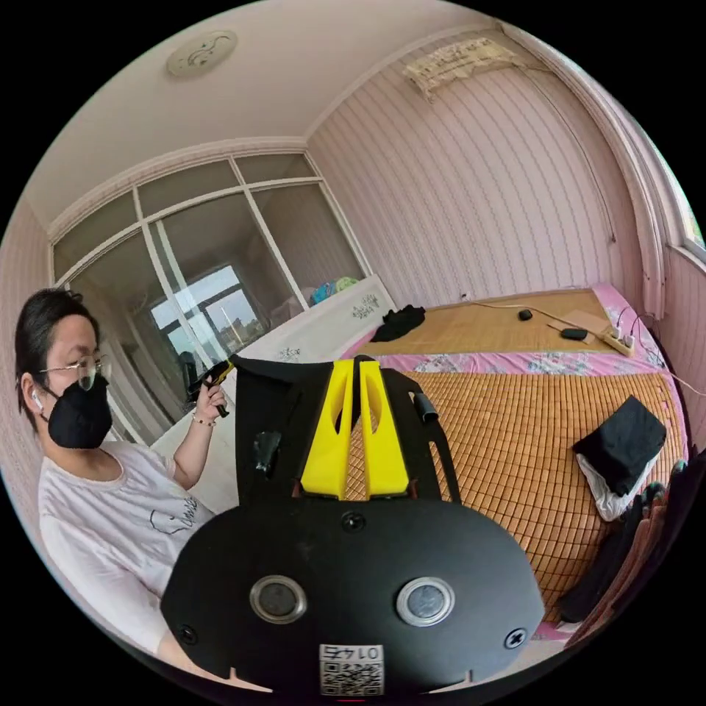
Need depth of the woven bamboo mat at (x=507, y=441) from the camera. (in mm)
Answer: It's about 469 millimetres away.
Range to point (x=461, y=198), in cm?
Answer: 111.6 centimetres or so.
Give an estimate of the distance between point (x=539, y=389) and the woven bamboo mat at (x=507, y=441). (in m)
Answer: It comes to 0.253 metres.
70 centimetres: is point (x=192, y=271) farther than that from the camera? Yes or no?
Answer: yes
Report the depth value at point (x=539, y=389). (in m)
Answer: Depth: 0.541 metres.
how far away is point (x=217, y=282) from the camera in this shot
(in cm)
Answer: Approximately 124.9 centimetres.
